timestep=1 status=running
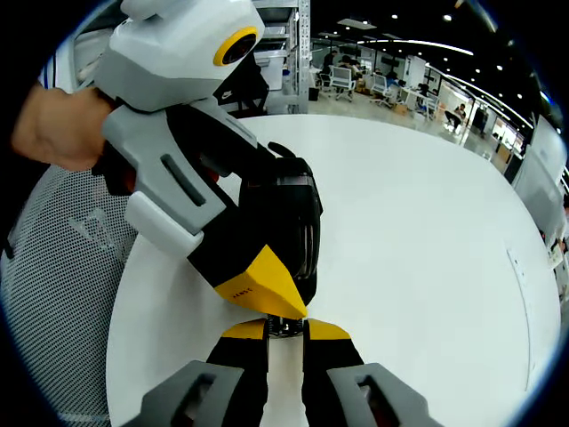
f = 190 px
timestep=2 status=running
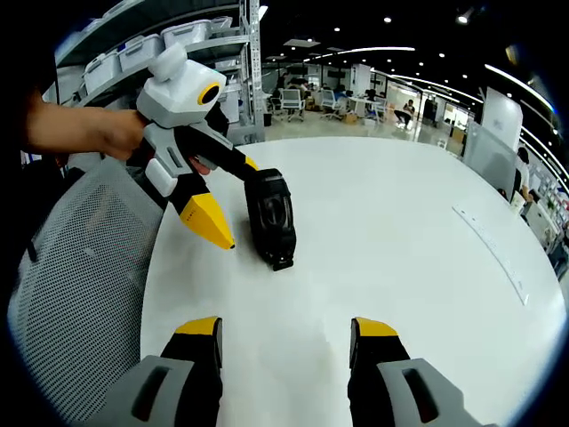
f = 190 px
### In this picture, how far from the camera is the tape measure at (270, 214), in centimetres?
Around 19.2 cm.

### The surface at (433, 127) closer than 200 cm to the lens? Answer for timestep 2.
no

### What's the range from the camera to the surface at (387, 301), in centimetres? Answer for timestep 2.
Estimated at 17.3 cm.

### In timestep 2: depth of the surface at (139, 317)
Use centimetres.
It's about 17.4 cm away.

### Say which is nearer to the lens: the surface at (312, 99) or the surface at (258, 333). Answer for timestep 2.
The surface at (258, 333) is closer.

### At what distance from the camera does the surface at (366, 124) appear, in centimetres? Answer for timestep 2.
I'd estimate 386.2 cm.

